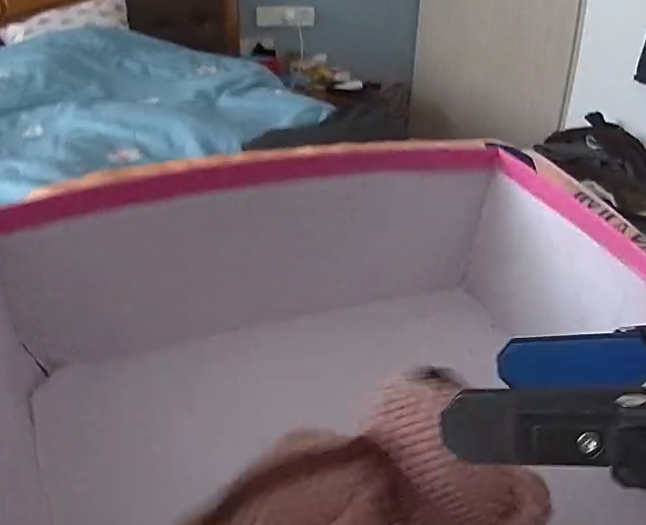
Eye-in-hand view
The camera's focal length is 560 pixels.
A straight line from the box @ (185,182) to the point at (184,56) would be 152 cm long.
A straight line from the point at (7,376) to the point at (407,259) would be 23 cm long.
A straight line from the point at (152,203) to the point at (462,337) would be 20 cm long.
A straight line from the point at (101,220) to the point at (229,221) would be 6 cm long.
The camera is separated from the box @ (185,182) by 25 cm.
In camera coordinates, the point at (462,337) has a depth of 34 cm.
Comparing the point at (229,221) and the point at (7,376), the smaller distance from the camera belongs to the point at (7,376).
Out of the point at (184,56) and the point at (101,220), the one further from the camera is the point at (184,56).
